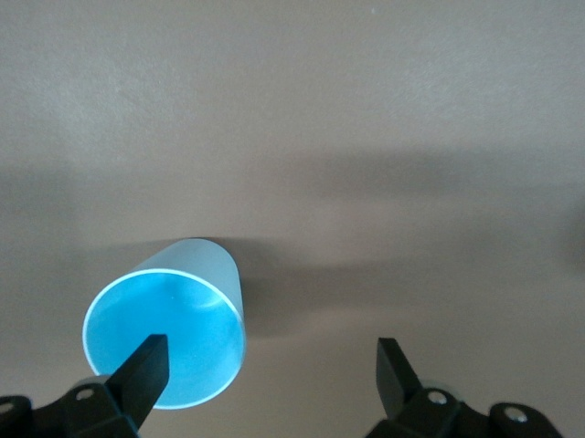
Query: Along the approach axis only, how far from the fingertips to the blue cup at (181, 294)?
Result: Approximately 80 mm
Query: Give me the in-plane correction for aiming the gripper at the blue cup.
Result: Left 68 mm / up 6 mm
